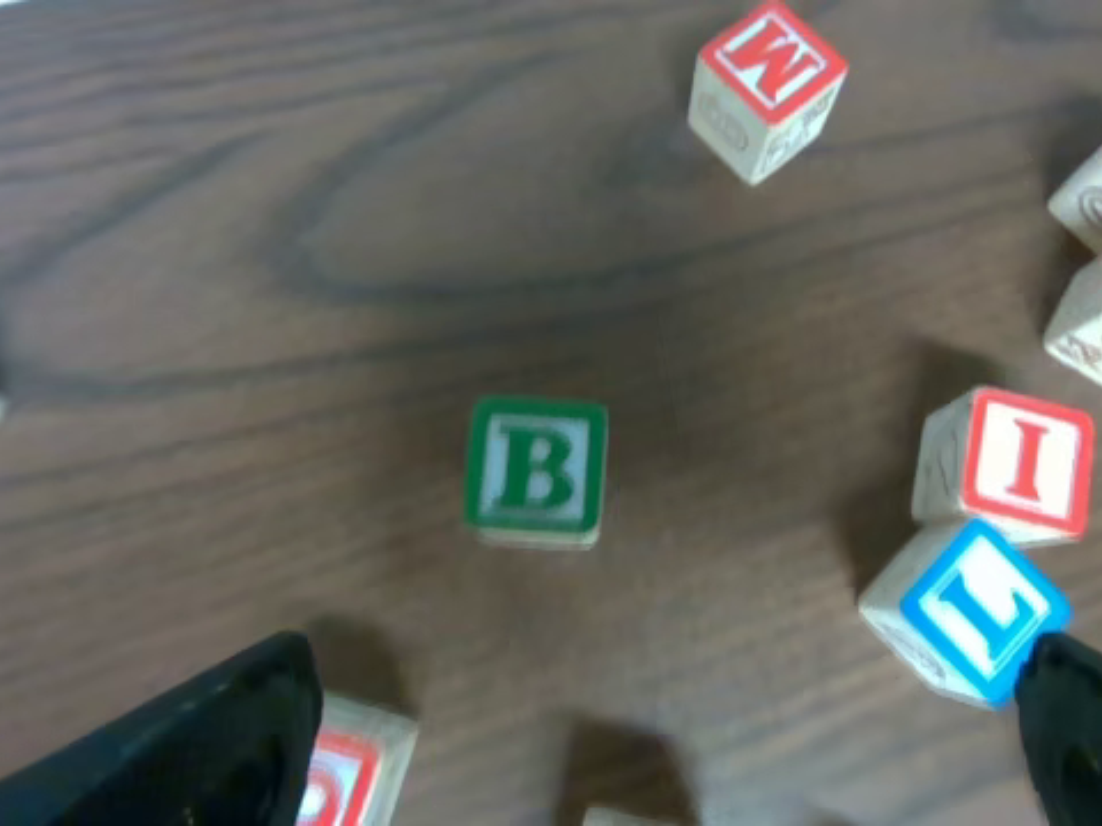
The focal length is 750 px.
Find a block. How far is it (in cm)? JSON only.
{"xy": [960, 604], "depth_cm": 16.5}
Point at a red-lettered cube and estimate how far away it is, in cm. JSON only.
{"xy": [1006, 455], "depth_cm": 17.5}
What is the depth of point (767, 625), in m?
0.192
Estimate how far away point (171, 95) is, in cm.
21.5
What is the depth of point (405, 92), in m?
0.221
